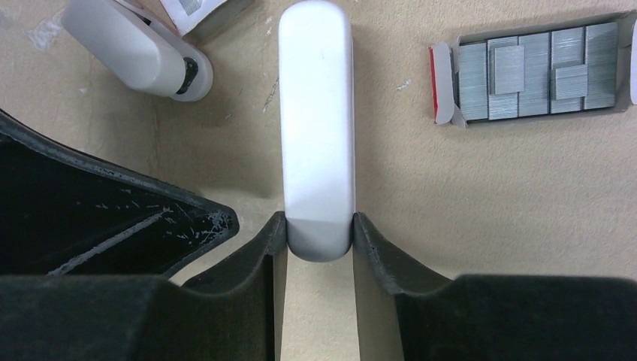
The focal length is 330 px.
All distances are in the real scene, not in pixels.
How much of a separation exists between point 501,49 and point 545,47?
0.020 meters

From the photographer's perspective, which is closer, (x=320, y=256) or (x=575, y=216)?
(x=320, y=256)

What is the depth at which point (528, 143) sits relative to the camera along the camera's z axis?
0.155 metres

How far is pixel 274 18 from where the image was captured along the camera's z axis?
157 mm

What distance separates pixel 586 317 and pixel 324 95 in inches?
4.25

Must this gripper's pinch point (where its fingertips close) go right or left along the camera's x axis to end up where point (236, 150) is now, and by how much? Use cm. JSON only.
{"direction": "left", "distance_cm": 4.5}

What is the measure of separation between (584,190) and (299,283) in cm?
15.3

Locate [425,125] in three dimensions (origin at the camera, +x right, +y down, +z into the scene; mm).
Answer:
(49, -29, 159)

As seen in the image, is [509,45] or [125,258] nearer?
[125,258]

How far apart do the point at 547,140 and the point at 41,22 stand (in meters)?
0.266

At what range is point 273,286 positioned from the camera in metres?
0.101

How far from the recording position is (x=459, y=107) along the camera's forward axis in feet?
0.492

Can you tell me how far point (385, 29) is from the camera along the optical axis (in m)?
0.152

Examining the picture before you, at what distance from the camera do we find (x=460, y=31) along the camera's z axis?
0.149 meters

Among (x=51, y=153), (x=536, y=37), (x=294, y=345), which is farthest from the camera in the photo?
(x=294, y=345)

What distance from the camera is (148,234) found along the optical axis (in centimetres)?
12.1

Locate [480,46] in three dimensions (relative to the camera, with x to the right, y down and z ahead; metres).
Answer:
(0.068, -0.061, 0.142)

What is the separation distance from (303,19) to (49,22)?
0.150 metres

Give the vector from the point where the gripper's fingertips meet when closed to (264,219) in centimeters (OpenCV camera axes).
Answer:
(-3.2, 0.3, 3.1)

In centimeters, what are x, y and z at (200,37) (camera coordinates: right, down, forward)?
(-6.3, -7.5, 16.3)

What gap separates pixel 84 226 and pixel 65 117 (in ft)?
0.372

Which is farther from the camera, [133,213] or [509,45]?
[509,45]

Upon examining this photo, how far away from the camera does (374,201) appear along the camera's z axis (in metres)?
0.171

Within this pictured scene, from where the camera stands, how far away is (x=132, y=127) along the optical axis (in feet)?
0.586

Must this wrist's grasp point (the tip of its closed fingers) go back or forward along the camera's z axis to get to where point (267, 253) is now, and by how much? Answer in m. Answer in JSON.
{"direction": "back", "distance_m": 0.054}

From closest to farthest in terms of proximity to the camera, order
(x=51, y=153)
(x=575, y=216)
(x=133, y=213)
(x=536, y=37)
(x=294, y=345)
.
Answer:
(x=51, y=153)
(x=133, y=213)
(x=536, y=37)
(x=575, y=216)
(x=294, y=345)

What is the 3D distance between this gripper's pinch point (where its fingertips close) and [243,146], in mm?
60
